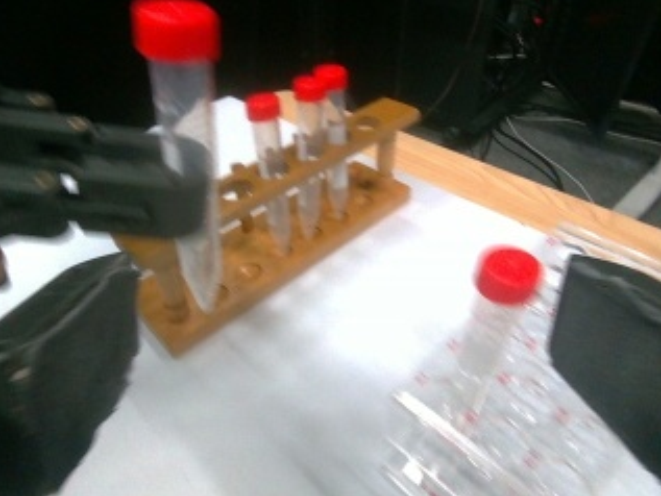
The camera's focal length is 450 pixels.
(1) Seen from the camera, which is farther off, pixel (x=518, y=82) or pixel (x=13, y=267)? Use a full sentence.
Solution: In this photo, of pixel (x=518, y=82) and pixel (x=13, y=267), the more distant one is pixel (x=518, y=82).
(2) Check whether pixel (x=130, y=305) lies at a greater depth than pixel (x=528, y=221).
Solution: no
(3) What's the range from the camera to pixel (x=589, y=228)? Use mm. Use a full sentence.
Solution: Along the camera's viewing axis, pixel (x=589, y=228) is 410 mm out.
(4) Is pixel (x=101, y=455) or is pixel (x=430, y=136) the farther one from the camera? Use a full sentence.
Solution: Comparing pixel (x=430, y=136) and pixel (x=101, y=455), the more distant object is pixel (x=430, y=136).
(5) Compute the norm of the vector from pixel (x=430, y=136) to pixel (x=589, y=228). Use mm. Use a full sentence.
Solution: The segment joining pixel (x=430, y=136) and pixel (x=589, y=228) has a length of 1353 mm.
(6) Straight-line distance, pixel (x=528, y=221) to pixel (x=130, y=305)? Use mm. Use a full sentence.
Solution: Between pixel (x=528, y=221) and pixel (x=130, y=305), the distance is 398 mm.
